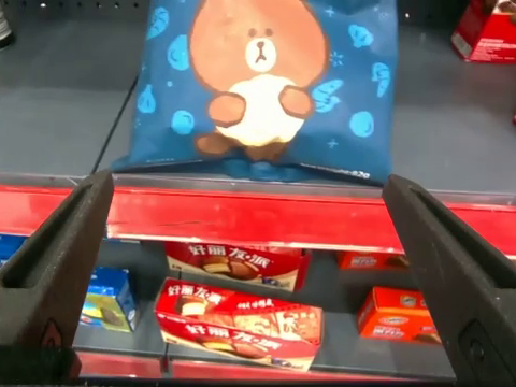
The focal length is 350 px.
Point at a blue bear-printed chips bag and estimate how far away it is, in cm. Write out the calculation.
Pixel: (264, 97)
Edges: (137, 86), (392, 91)
Span in the image = √((392 - 137)² + (91 - 86)²) = 255 px
True span ≈ 16.9 cm
Depth = focal length · true span / span in the image = 350 · 16.9 / 255 = 23.2 cm
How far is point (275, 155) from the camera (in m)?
0.242
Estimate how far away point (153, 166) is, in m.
0.250
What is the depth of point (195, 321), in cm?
51.2
